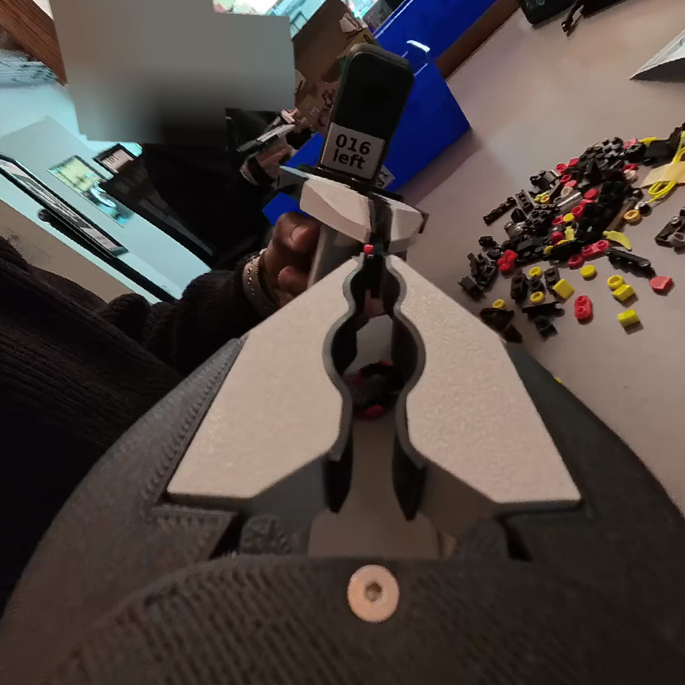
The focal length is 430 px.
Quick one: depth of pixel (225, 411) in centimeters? 8 centimetres
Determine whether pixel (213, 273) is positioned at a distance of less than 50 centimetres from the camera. yes
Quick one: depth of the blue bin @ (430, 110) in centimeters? 48 centimetres
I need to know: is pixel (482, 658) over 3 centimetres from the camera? yes
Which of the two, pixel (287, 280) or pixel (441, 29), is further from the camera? pixel (441, 29)
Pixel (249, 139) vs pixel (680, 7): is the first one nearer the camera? no
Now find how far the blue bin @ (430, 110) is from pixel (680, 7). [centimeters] 25 centimetres
